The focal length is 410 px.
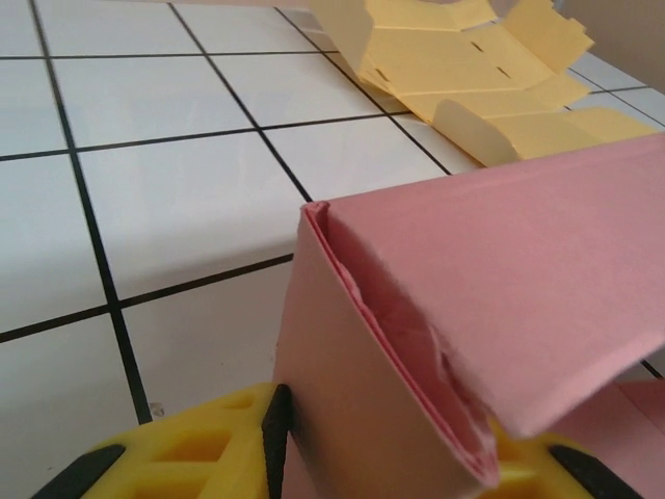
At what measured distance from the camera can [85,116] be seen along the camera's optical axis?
0.22 meters

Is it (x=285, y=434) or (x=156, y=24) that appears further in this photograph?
(x=156, y=24)

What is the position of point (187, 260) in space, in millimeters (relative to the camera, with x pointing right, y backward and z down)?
(-60, -173, 4)

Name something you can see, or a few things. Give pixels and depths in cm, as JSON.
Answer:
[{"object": "doubled pink side wall", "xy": [343, 353], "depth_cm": 6.8}]

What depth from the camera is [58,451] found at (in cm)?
11.8

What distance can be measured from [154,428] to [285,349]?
0.03 m

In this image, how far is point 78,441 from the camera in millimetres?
120

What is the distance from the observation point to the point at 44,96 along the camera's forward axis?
0.23 meters

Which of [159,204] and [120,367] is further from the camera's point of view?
[159,204]

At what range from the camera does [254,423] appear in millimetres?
70

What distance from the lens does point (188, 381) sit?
5.47 inches

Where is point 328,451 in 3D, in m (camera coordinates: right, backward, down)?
(0.000, -0.080, 0.039)

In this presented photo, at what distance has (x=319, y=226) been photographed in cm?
7.2

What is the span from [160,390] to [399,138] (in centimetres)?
21.3

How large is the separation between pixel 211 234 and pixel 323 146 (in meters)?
0.10

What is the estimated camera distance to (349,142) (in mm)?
260

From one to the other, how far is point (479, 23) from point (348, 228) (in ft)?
1.52
